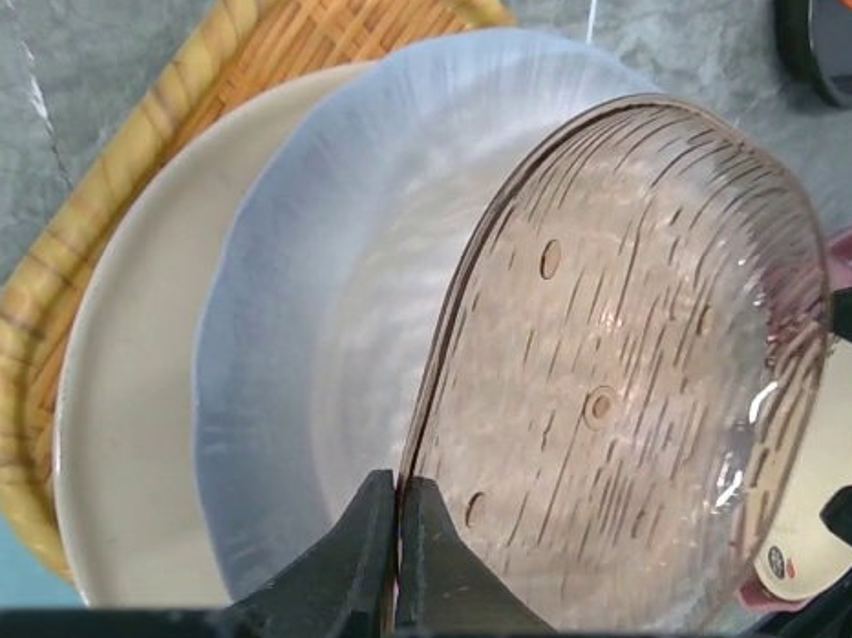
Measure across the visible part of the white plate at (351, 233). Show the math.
Actual size ≈ 13.0 cm
Opposite edges: (203, 503), (527, 31)
Size in pixels = √((527 - 203)² + (503 - 31)²) = 573 px
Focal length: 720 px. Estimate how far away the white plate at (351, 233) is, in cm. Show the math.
Distance = focal length · actual size / size in pixels = 720 · 13.0 / 573 = 16.3 cm
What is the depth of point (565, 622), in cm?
20.0
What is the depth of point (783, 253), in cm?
20.4
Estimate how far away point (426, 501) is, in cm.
12.3
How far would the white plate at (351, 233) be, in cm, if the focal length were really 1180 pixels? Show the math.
Distance = focal length · actual size / size in pixels = 1180 · 13.0 / 573 = 26.8 cm
